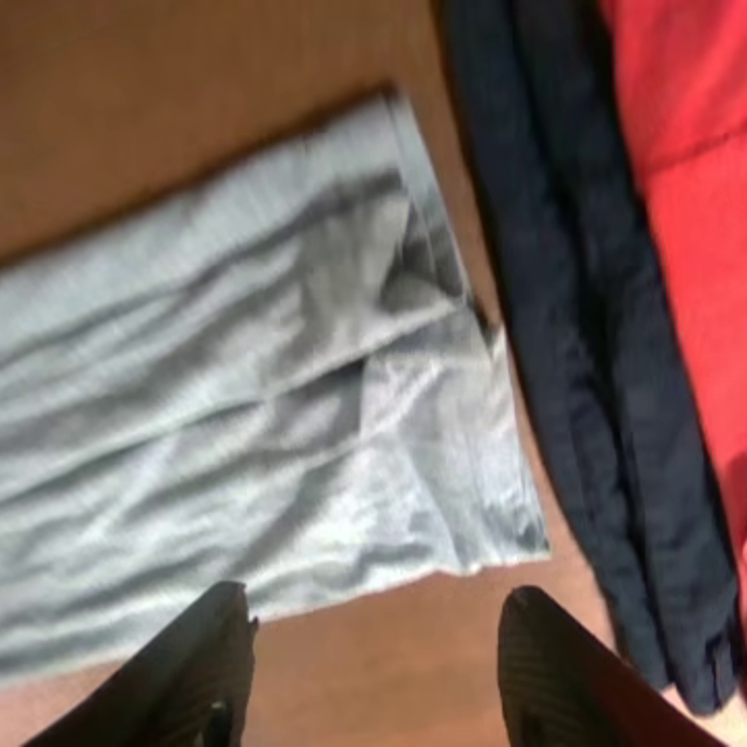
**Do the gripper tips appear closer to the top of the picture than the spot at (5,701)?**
Yes

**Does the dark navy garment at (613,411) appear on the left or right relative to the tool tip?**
Right

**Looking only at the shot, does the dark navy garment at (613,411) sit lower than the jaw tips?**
No

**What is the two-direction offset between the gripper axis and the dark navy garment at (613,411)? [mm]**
90 millimetres to the right and 48 millimetres down

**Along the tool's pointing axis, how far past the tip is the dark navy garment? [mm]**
154 millimetres

